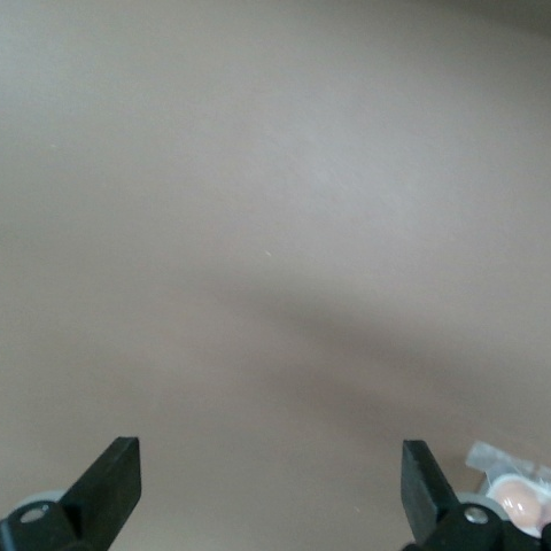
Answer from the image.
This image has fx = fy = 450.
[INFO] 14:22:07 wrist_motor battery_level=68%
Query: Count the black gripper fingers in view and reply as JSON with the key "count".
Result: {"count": 2}
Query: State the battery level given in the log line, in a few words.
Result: 68%
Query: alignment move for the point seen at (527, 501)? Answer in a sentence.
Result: Along its own axes, the gripper should go toward the point seen at (527, 501) by 23.7 cm to the right and 18.3 cm down.
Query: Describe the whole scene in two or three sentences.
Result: A plain, pale beige-grey surface fills most of the view, with a soft, blurry shadow across it. Two black gripper fingers reach in from the bottom corners. Beside the right one, at the edge of the photo, is something in clear plastic with a shiny, rounded, pinkish part.
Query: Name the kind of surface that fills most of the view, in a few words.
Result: A plain, smooth beige-grey surface
